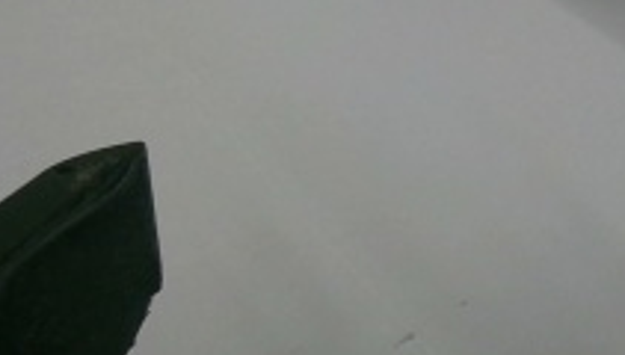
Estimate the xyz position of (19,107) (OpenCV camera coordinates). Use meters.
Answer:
(-0.098, -0.024, 0.235)

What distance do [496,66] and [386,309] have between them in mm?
104

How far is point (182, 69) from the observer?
241 mm

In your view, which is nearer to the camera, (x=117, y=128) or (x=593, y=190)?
(x=593, y=190)

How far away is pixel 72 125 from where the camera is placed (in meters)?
0.23

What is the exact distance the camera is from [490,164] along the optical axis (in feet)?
0.67

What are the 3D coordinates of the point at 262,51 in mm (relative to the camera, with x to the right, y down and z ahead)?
(-18, -47, 243)

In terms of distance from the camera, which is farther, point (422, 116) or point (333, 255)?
point (422, 116)

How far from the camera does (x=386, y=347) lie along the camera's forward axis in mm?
174

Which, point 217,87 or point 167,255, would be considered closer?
point 167,255

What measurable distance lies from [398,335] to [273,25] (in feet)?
0.43

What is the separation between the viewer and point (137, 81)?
238mm

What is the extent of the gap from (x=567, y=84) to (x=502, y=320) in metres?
0.10

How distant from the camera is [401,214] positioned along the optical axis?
0.20m

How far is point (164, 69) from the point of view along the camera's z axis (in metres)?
0.24

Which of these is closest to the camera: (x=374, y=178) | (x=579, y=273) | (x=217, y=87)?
(x=579, y=273)

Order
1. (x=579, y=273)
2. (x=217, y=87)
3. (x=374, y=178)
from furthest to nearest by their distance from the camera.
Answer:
(x=217, y=87)
(x=374, y=178)
(x=579, y=273)

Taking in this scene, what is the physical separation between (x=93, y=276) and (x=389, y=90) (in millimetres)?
165

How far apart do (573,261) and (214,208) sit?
0.11m

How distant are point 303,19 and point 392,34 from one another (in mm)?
36

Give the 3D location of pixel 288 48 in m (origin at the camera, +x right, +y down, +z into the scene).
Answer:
(-0.008, -0.049, 0.243)

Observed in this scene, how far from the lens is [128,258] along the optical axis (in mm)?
83

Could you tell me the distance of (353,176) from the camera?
20.7 centimetres
